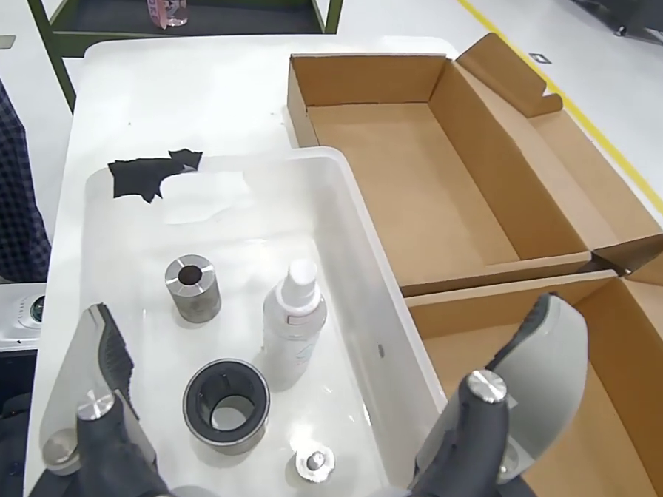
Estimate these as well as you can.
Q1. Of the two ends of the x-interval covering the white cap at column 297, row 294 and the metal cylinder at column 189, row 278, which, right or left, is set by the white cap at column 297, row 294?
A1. right

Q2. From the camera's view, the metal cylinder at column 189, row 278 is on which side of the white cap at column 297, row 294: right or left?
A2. left

